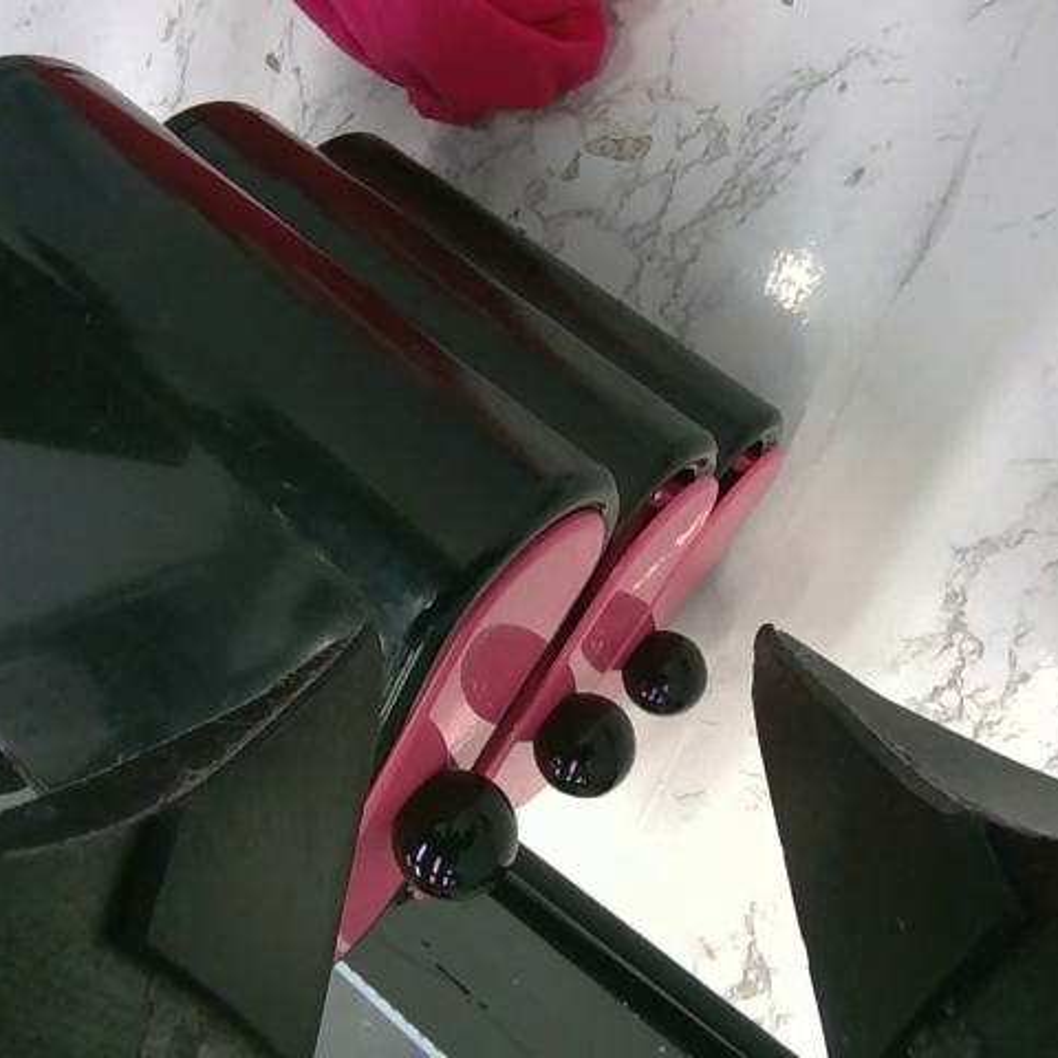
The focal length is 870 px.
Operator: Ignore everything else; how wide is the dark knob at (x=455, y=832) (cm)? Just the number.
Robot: 3.1
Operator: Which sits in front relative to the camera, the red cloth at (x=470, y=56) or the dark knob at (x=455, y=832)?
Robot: dark knob
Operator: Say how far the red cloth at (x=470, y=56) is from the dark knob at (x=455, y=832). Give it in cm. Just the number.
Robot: 23.9
